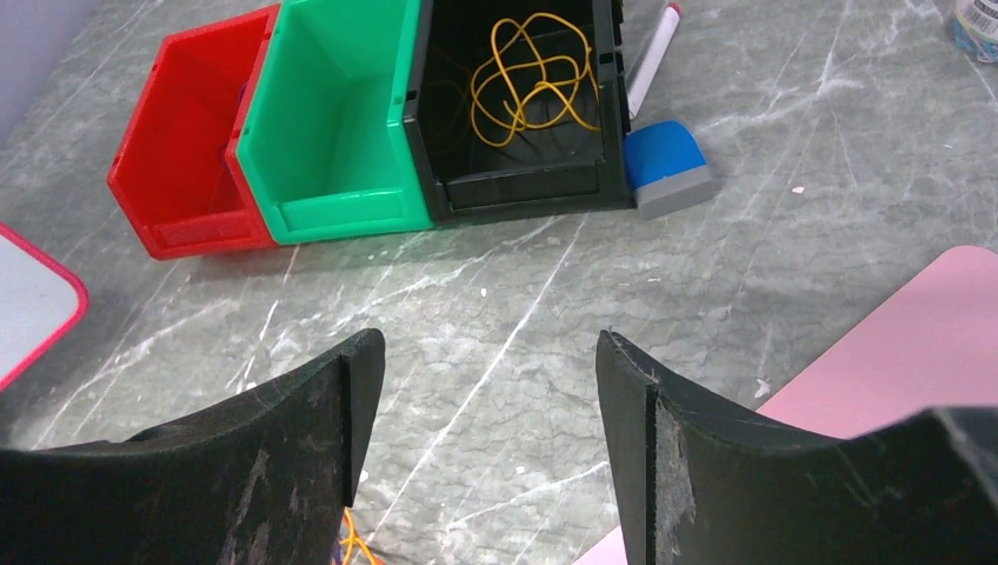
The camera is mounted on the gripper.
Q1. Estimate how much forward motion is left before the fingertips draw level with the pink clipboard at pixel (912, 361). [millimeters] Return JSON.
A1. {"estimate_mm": 42}

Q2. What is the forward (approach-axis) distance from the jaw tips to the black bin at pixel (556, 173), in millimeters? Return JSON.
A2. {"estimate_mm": 150}

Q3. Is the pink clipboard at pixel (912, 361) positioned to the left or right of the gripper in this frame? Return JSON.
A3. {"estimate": "right"}

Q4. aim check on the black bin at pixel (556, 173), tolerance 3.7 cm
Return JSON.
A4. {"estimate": false}

